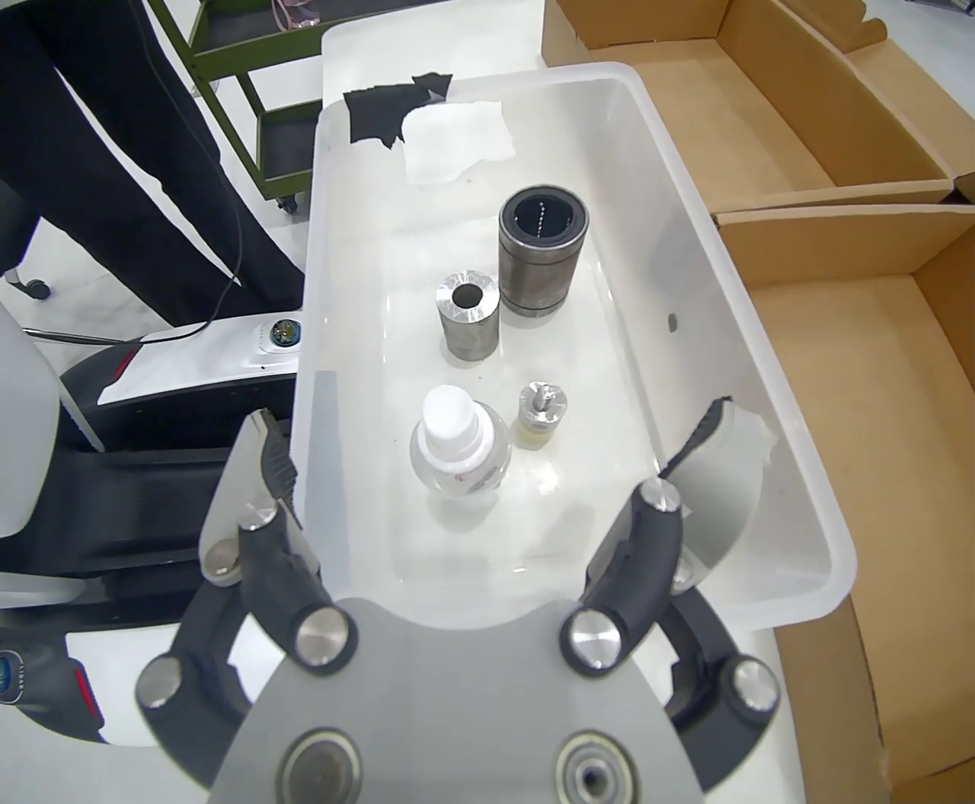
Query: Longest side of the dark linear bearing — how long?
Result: 7.9 centimetres
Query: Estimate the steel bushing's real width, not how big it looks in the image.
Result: 3.5 centimetres
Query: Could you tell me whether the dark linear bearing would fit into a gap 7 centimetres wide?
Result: Yes
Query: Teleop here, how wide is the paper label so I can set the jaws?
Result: 4.6 centimetres
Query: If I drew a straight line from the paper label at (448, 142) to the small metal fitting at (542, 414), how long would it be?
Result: 19.5 centimetres
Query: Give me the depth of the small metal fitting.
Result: 18.9 centimetres
